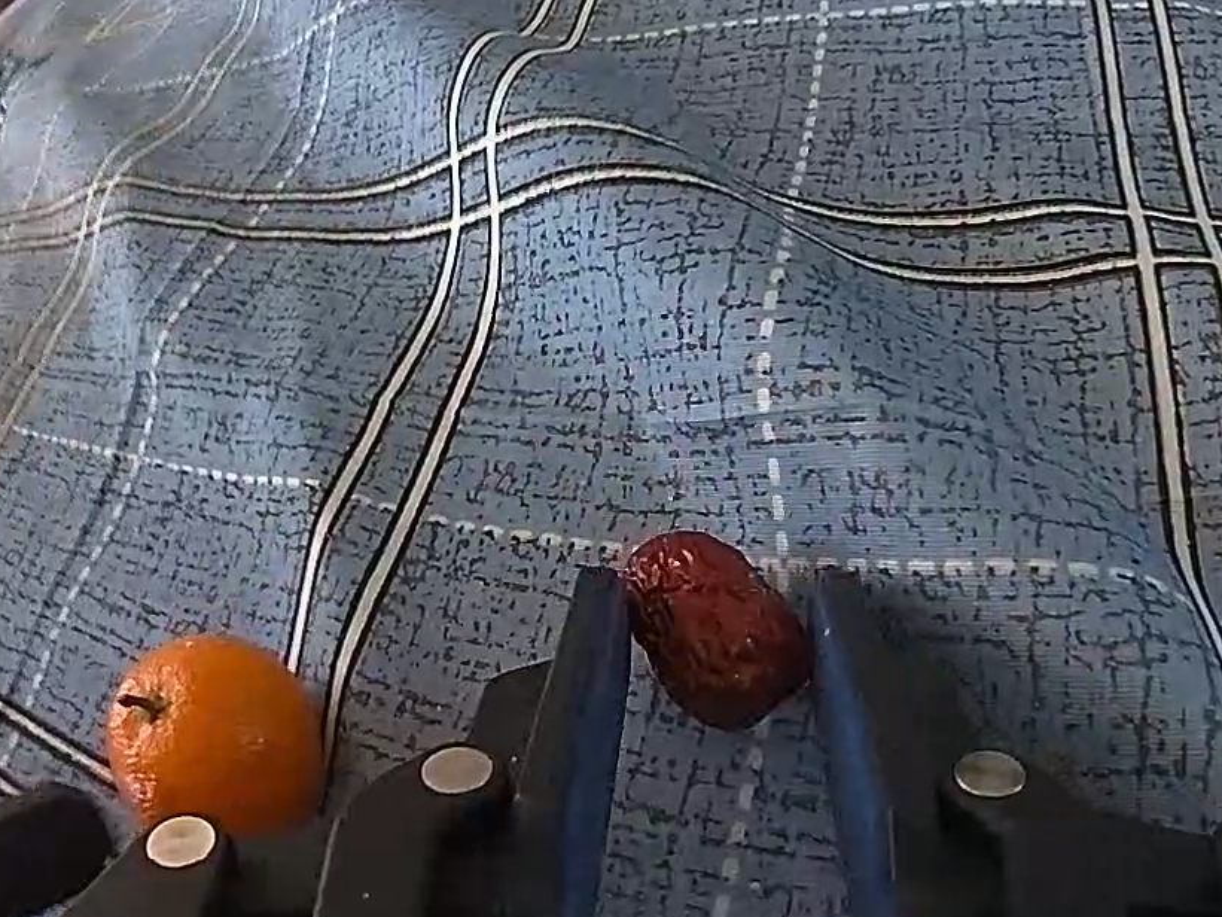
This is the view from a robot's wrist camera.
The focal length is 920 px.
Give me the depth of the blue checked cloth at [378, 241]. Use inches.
8.3 in.
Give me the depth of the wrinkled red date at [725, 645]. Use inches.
4.6 in.
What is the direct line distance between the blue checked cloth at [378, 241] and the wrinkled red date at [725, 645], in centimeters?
14.1 cm.
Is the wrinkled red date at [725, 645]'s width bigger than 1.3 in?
No.
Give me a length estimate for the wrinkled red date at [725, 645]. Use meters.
0.030 m.
